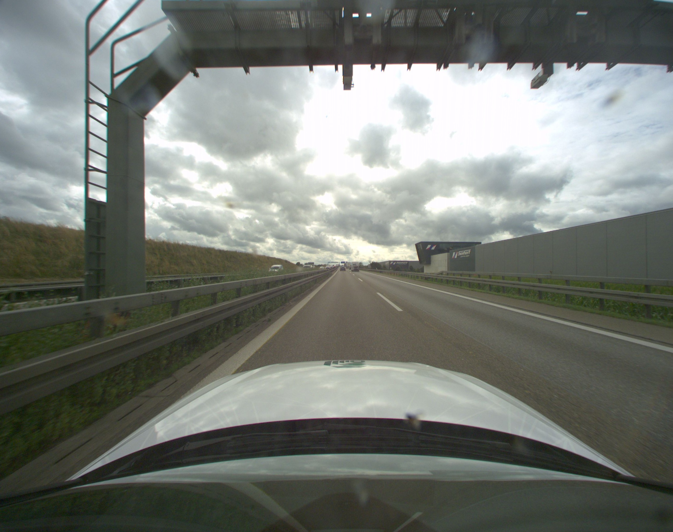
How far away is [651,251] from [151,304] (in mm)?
76397

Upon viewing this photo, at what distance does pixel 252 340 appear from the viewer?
5244 millimetres

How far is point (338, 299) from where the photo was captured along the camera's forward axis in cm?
1182

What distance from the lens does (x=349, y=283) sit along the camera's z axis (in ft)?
73.9

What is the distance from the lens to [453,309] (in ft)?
28.6

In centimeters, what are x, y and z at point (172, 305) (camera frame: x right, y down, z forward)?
(-288, 68, 429)

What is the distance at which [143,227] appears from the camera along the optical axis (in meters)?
4.56

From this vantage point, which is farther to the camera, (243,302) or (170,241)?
(170,241)

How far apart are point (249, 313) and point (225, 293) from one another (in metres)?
0.83

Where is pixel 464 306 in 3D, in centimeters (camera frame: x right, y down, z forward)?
(458, 153, 939)

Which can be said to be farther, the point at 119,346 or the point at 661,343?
the point at 661,343

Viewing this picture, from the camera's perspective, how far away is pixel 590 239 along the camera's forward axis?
60510mm

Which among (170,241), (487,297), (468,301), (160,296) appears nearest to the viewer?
(160,296)

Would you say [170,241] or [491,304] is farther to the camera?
[170,241]

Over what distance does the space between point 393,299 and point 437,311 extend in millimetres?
3324

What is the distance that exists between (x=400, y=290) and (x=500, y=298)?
18.1 feet

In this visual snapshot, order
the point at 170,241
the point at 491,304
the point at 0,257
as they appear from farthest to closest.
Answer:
the point at 170,241
the point at 0,257
the point at 491,304

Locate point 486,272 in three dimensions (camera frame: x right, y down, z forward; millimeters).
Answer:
(9096, 514, 15710)

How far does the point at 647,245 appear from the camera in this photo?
48.9 meters

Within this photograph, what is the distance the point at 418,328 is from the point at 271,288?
231 inches

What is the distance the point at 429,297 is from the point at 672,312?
11.4 meters

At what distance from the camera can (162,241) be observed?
134 ft

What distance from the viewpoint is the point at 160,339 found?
3.51 meters
